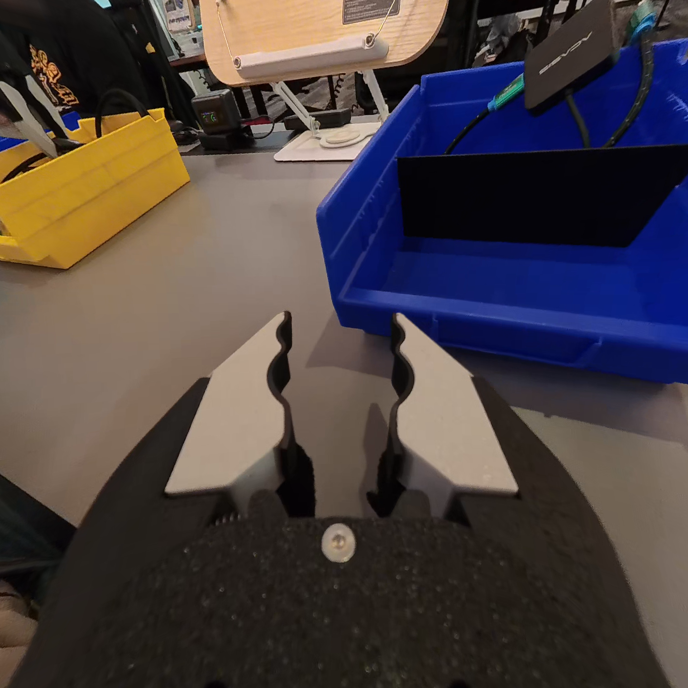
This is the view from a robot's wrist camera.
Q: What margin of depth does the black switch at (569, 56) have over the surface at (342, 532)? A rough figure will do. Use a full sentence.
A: The front-to-back separation from the surface at (342, 532) back to the black switch at (569, 56) is 0.18m.
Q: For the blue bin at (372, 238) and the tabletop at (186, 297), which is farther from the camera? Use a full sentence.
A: For the blue bin at (372, 238) versus the tabletop at (186, 297), the deeper object is the tabletop.
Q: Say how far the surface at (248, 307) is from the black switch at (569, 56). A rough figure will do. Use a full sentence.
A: The vector from the surface at (248, 307) to the black switch at (569, 56) has a length of 0.34m.
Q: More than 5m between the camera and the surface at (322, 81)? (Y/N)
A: N
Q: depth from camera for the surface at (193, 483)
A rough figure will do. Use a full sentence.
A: The camera is separated from the surface at (193, 483) by 0.06m.
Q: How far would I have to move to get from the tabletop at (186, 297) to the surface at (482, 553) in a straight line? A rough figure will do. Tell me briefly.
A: Straight-line distance, the tabletop at (186, 297) to the surface at (482, 553): 0.33m.
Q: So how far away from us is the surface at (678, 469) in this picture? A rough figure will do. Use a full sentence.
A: The camera sees the surface at (678, 469) at a depth of 0.14m.
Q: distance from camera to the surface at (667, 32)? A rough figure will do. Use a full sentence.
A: The surface at (667, 32) lies at roughly 2.92m from the camera.
